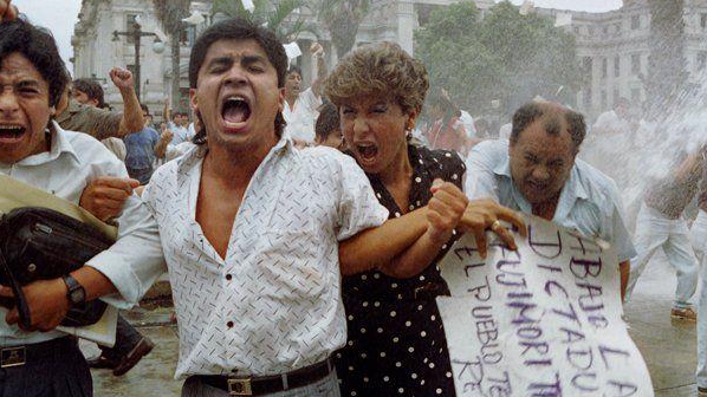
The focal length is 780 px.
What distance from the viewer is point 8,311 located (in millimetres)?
1953

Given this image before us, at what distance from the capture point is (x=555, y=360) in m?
2.06

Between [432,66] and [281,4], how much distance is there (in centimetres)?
1094

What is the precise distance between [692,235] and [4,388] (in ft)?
13.9

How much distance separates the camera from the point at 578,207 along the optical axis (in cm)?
258

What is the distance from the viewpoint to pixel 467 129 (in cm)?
1034

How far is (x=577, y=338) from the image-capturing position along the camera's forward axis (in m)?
2.07

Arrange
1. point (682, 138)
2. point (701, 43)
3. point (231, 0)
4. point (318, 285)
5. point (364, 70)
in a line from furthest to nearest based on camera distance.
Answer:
point (231, 0) > point (701, 43) > point (682, 138) > point (364, 70) > point (318, 285)

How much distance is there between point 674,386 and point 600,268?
307 cm

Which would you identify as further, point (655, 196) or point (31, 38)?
point (655, 196)

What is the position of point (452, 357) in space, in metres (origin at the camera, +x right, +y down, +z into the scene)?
(0.27, 0.43, 2.09)

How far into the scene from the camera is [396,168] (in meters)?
2.57

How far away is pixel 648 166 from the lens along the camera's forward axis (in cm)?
745

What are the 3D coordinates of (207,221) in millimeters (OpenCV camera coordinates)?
(-374, 59, 2040)

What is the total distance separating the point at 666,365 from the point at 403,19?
5150 centimetres

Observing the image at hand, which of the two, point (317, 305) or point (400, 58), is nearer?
point (317, 305)

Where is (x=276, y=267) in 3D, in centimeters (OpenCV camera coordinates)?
(-18, 17, 190)

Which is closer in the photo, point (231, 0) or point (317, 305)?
point (317, 305)

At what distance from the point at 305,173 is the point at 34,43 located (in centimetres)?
80

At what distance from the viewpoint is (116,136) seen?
5042 mm

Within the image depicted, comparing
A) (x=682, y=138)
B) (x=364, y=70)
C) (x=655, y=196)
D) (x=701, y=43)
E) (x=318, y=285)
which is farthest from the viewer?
(x=701, y=43)

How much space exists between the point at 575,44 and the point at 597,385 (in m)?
51.2

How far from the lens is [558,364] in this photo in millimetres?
2052
